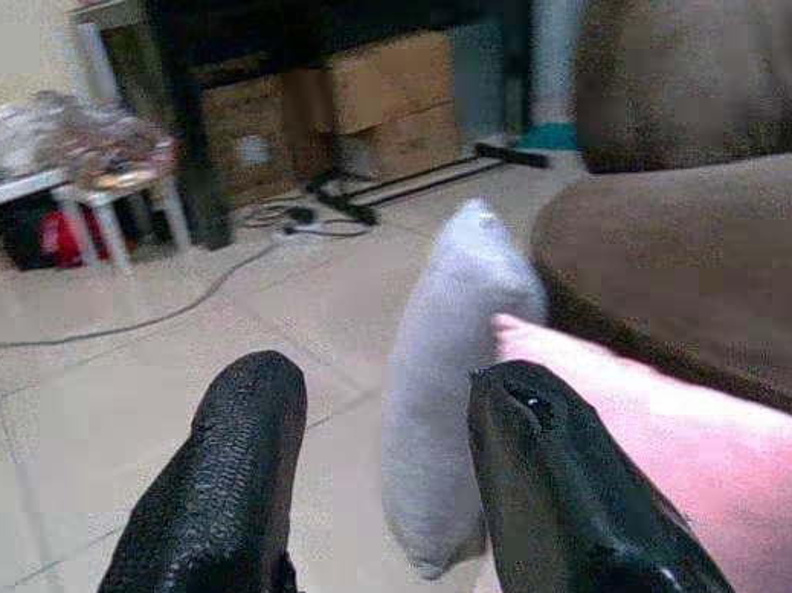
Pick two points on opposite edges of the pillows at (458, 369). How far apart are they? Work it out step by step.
Actual span ~ 44.0 cm
Opposite edges: (406, 557), (500, 219)
Span in pixels = sqrt((500 - 406)**2 + (557 - 219)**2) = 351 px
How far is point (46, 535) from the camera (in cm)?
93.9
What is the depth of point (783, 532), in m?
0.37
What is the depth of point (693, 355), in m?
0.49
